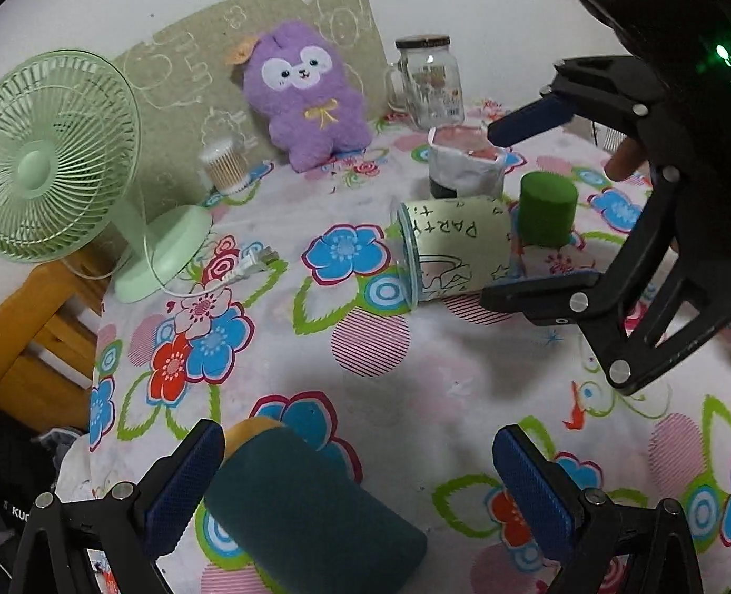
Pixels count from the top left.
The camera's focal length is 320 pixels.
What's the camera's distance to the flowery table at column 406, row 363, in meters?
0.201 m
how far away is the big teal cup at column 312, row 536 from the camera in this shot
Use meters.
0.103 m
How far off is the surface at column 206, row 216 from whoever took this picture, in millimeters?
391 mm
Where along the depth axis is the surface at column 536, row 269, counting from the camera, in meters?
0.224 m
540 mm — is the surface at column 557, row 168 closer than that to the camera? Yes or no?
yes
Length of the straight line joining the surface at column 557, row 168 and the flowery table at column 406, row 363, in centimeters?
29.4 cm
